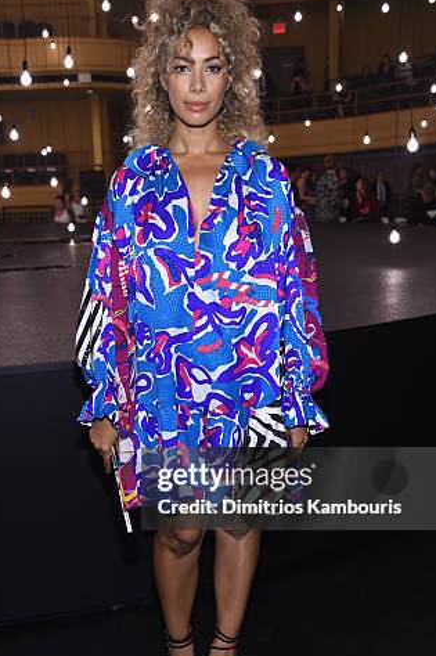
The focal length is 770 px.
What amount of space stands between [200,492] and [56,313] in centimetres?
159

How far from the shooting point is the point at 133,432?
1.73m

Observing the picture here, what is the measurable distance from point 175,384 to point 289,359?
272 millimetres

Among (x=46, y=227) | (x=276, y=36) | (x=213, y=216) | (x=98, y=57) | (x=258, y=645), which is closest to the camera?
(x=213, y=216)

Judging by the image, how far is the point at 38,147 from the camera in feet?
65.2

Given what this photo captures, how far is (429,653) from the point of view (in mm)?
2106

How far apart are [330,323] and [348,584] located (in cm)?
87

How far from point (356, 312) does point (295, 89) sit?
52.9 feet

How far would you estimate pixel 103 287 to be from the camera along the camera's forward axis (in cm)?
170

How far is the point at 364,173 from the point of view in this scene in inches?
715

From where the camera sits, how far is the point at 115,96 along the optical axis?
63.0 ft

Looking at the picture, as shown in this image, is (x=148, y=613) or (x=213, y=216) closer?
(x=213, y=216)

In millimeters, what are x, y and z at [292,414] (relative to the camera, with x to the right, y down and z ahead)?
(171, 198, 1746)

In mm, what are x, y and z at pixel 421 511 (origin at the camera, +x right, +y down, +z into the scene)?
(794, 716, 2981)

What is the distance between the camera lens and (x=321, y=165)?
17999 mm

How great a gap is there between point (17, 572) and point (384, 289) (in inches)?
74.6

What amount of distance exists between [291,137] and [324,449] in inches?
600

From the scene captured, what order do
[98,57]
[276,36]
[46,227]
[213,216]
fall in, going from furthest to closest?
[276,36] > [98,57] > [46,227] > [213,216]

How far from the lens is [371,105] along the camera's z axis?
16.0 metres

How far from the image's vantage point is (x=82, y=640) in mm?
2224

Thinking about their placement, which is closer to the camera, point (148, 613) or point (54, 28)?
point (148, 613)

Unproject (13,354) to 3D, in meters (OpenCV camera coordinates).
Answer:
(-0.62, 0.08, 2.29)

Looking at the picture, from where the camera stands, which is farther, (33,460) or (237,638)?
(33,460)
